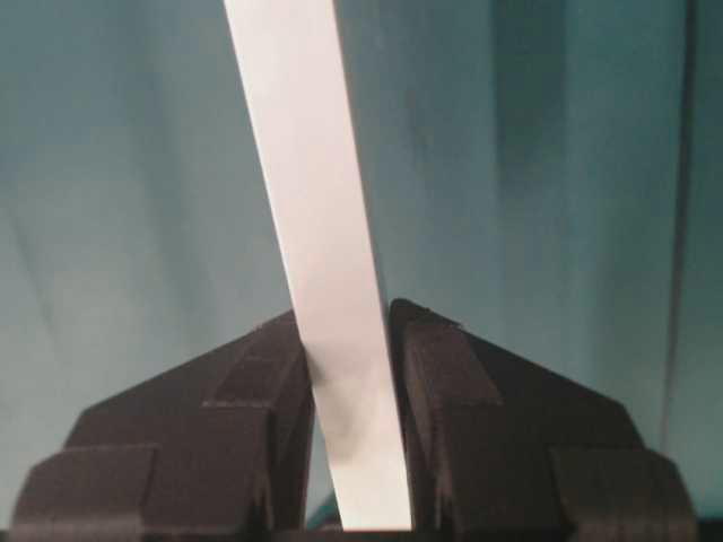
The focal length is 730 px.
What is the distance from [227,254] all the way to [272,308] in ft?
0.126

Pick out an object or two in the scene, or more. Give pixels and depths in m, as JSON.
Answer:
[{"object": "board", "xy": [322, 227], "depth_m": 0.124}]

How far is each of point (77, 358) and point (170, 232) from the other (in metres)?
0.093

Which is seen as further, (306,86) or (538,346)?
(538,346)

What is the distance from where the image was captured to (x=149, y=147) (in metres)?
0.347

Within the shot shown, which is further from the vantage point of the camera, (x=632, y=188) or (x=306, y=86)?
(x=632, y=188)

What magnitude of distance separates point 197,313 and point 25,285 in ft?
0.288

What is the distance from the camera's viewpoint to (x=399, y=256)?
1.227 ft

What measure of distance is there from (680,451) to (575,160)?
191 millimetres

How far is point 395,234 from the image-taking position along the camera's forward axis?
1.209 ft

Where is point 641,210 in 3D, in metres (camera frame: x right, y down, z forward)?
(0.139, -0.035, 0.360)

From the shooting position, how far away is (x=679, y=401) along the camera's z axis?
0.408 m

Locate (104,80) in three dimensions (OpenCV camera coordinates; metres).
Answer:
(-0.115, -0.091, 0.333)

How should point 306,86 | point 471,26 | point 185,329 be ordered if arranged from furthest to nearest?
point 185,329, point 471,26, point 306,86

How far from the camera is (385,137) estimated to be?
347 millimetres

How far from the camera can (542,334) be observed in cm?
39.2

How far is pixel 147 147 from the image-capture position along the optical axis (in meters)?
0.347

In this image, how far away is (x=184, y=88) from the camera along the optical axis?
13.21 inches
